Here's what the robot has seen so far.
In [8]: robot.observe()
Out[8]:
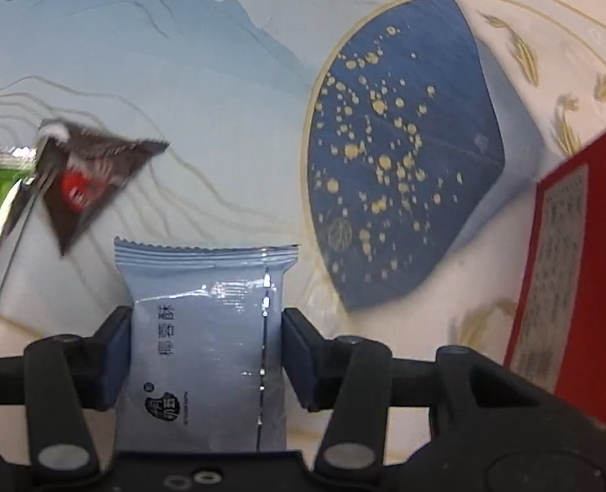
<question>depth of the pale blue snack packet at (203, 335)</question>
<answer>about 13.4 centimetres</answer>
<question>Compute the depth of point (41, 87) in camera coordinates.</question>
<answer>about 20.9 centimetres</answer>
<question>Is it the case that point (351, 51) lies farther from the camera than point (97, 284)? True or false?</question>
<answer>true</answer>
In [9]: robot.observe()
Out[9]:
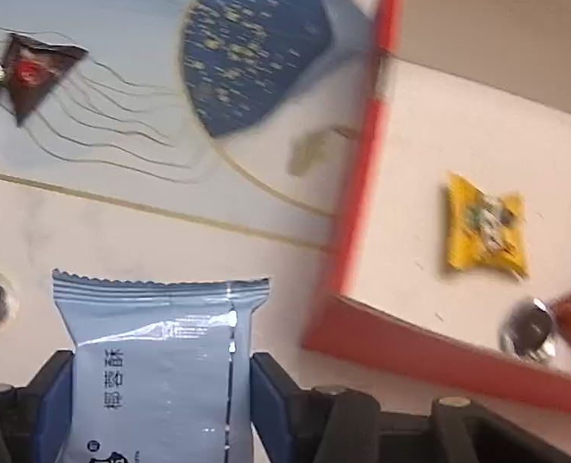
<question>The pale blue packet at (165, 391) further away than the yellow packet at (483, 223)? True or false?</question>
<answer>false</answer>
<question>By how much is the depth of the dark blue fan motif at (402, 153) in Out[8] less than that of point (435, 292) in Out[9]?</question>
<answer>9.0 centimetres</answer>
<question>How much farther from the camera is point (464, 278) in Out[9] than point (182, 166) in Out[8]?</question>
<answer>11.1 centimetres</answer>
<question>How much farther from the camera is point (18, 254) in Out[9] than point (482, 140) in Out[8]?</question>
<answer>7.1 centimetres</answer>
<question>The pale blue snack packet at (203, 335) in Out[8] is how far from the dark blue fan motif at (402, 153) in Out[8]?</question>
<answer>about 13.8 centimetres</answer>
